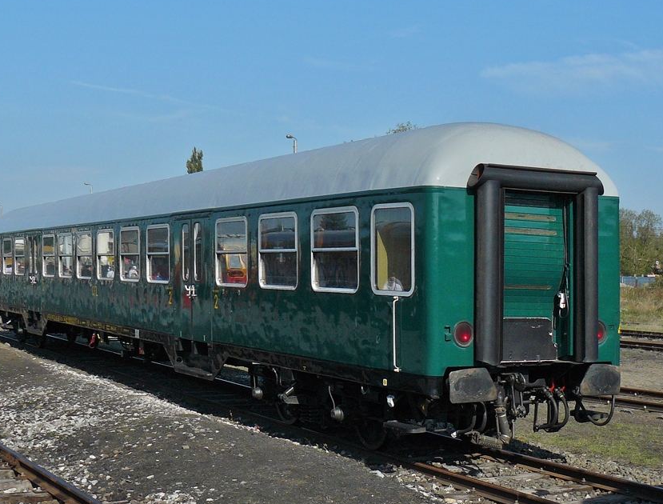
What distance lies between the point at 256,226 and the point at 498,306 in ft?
12.0

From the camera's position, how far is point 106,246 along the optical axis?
15.0 meters

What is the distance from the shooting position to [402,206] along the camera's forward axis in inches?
313

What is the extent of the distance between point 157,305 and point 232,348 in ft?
8.25

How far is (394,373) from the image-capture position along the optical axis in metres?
8.03

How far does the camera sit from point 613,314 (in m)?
8.69

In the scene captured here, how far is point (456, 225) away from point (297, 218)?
7.62 feet

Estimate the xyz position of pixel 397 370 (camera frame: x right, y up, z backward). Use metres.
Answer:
(0.63, -1.13, -7.96)

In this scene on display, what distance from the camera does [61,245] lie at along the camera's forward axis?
56.3 feet

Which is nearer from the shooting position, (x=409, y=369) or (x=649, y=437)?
(x=409, y=369)

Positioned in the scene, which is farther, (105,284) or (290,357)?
(105,284)

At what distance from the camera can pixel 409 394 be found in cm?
820

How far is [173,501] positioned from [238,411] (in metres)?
4.03

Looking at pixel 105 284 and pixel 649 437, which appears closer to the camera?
pixel 649 437

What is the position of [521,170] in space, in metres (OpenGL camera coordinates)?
(1.82, 0.78, -8.02)

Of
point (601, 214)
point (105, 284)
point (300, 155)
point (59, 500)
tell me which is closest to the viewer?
point (59, 500)

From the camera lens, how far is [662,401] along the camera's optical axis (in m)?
12.0

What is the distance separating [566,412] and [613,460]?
2.92 ft

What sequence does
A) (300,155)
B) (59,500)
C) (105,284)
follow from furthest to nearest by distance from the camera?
(105,284) > (300,155) > (59,500)

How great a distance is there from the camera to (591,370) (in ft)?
27.4

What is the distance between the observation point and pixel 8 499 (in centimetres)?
734

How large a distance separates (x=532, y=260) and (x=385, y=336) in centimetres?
162

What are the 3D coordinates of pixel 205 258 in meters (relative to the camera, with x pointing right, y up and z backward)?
(-1.76, -0.08, -11.56)
